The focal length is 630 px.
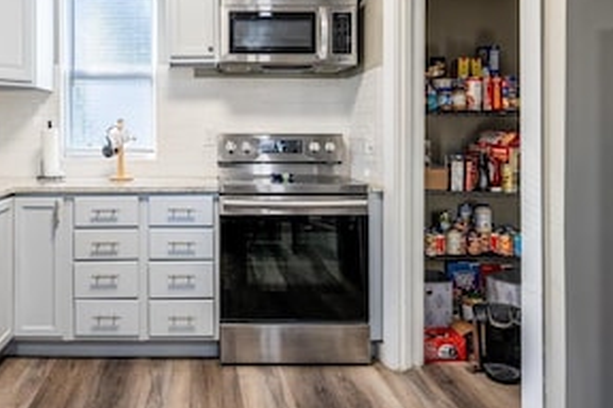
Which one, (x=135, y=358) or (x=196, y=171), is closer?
(x=135, y=358)

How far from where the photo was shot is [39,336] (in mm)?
3025

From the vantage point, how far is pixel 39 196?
9.76ft

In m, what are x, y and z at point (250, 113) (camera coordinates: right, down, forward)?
(-0.36, -0.55, 3.76)

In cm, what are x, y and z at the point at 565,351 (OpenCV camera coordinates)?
(80, 47, 225)

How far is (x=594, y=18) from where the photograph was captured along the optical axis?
2.17m

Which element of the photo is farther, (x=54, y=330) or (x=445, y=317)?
(x=445, y=317)

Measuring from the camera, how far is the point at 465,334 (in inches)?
137

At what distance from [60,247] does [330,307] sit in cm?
138

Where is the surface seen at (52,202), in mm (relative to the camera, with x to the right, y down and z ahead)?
(-1280, -3, 2990)

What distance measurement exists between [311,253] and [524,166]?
1167mm

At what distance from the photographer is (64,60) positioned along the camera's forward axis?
3541 millimetres

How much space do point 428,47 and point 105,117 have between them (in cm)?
193

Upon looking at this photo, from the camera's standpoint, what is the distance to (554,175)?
223 cm

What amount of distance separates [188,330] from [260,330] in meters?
0.37

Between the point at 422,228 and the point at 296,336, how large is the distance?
31.8 inches

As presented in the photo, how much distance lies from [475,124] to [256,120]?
1.23 metres

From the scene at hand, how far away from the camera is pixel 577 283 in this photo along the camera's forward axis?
2.23 meters

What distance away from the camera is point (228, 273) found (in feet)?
10.3

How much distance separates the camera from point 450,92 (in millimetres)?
3512
